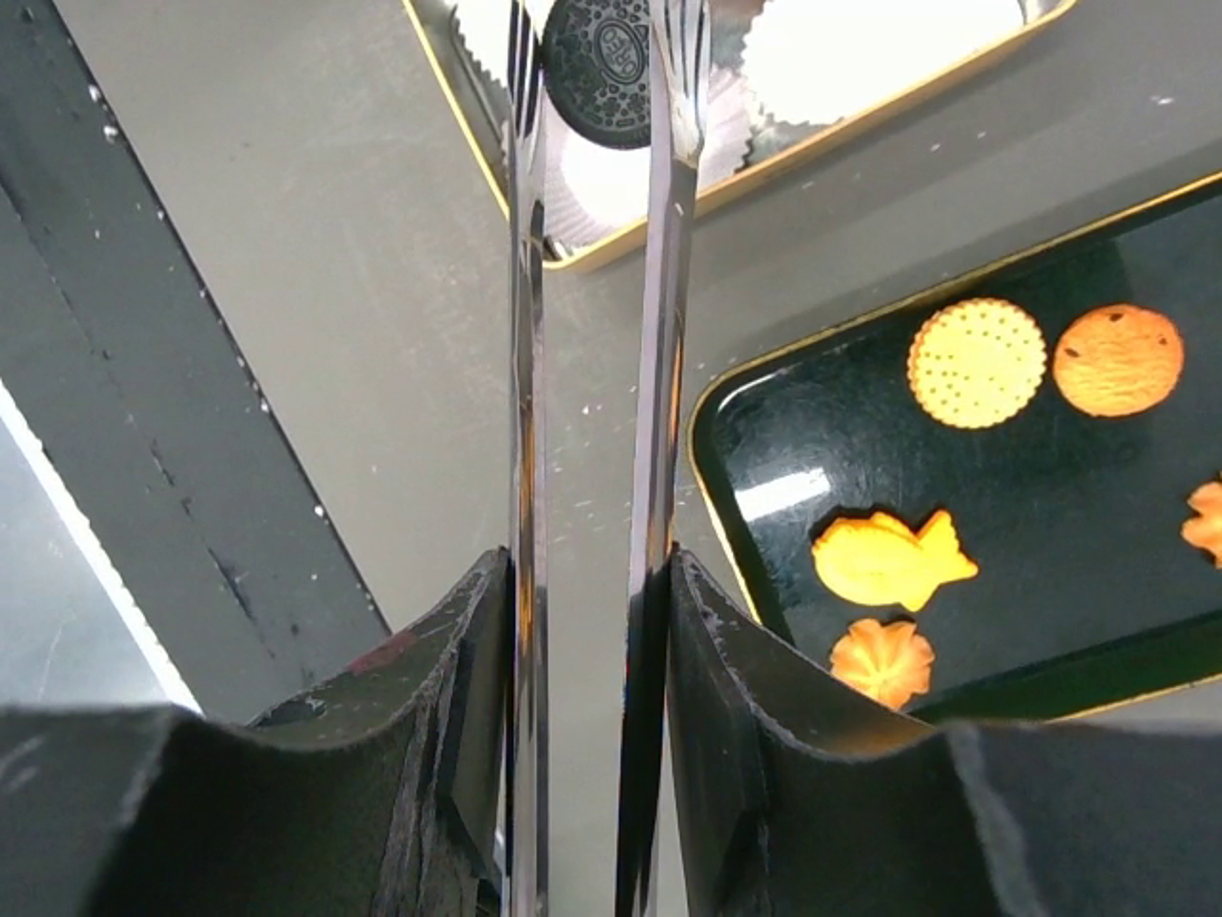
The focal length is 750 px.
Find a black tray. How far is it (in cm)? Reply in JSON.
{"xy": [1093, 610], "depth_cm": 30.6}
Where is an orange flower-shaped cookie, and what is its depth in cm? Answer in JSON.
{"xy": [881, 660], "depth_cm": 31.0}
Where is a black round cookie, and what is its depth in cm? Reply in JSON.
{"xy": [596, 39], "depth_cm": 14.1}
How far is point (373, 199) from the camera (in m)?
0.313
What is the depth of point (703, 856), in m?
0.093
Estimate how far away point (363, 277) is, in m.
0.322
